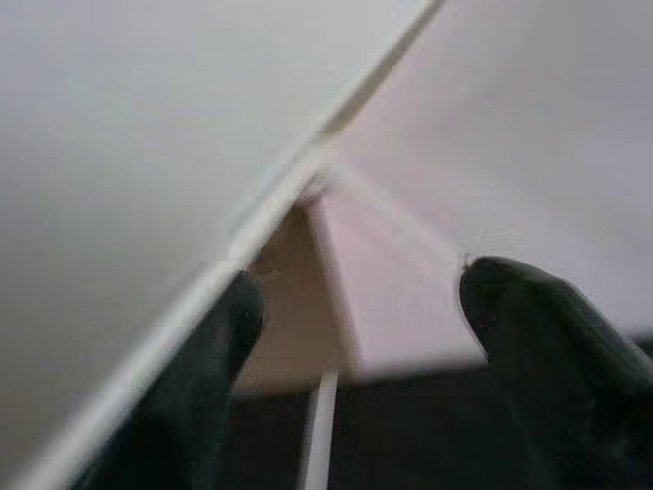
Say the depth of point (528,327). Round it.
7 cm from the camera.

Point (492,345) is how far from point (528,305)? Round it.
The distance is about 2 cm.

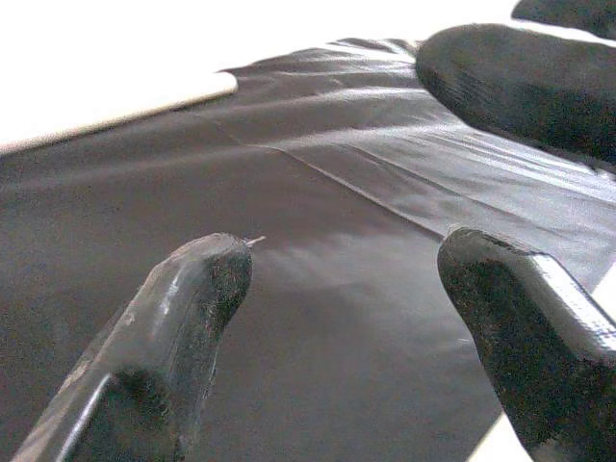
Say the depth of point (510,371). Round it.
7 cm from the camera.

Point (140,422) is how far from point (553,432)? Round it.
The distance is about 7 cm.

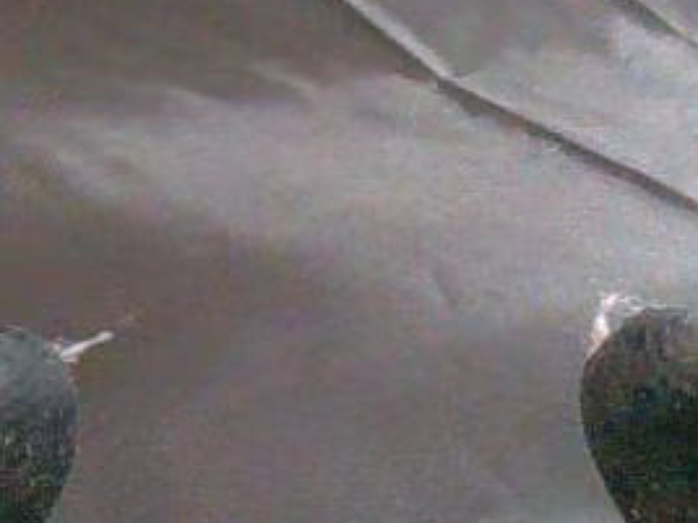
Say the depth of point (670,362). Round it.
9 cm from the camera.

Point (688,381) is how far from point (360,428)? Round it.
The distance is about 13 cm.

